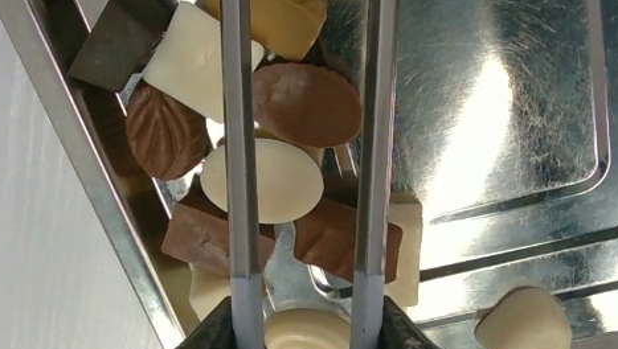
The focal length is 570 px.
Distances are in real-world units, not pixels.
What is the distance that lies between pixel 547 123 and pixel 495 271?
0.190 ft

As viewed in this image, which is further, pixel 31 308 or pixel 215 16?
pixel 31 308

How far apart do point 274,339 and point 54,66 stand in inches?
4.77

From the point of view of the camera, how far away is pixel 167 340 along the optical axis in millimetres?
216

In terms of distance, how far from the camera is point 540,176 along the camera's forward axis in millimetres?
198

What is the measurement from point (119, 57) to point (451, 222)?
0.123 m

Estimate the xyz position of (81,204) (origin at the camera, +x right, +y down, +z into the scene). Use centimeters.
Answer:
(-8.3, 1.1, 21.1)

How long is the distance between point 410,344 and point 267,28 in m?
0.102

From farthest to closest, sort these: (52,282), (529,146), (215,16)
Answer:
(52,282) > (529,146) > (215,16)

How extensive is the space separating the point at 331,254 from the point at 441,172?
1.91 inches

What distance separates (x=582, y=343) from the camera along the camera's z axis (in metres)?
0.222

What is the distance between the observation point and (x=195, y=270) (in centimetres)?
20.8

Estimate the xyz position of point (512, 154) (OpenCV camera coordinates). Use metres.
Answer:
(0.070, -0.007, 0.196)

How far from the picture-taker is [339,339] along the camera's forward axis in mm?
217

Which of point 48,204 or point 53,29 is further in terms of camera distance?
point 48,204

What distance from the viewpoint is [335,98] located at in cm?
17.5

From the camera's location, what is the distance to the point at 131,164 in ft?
0.650

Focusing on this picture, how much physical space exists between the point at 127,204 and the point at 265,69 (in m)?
0.070

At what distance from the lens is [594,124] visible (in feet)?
0.625

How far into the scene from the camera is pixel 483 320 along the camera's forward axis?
0.219 m

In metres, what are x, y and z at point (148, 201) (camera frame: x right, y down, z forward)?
(-0.057, 0.010, 0.204)

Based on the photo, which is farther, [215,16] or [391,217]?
[391,217]

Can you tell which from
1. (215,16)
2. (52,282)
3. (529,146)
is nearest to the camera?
(215,16)
